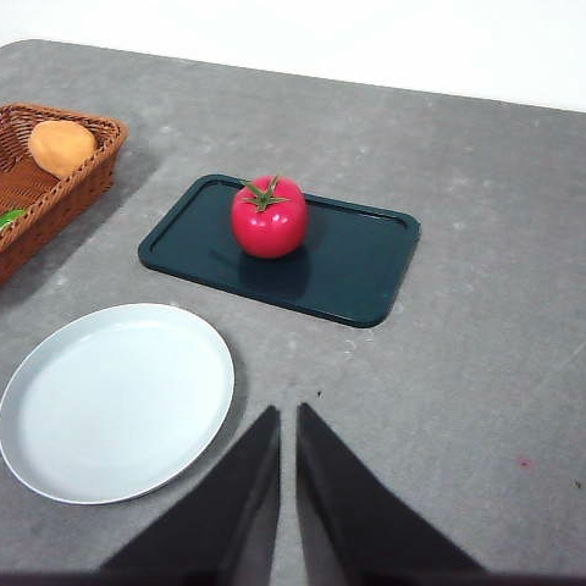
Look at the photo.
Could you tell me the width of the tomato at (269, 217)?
Best guess: 7.4 centimeters.
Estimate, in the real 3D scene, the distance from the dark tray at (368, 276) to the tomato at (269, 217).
That's roughly 11.1 centimeters.
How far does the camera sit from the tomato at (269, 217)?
Close to 51.3 centimeters.
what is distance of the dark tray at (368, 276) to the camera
53.3 centimeters, roughly.
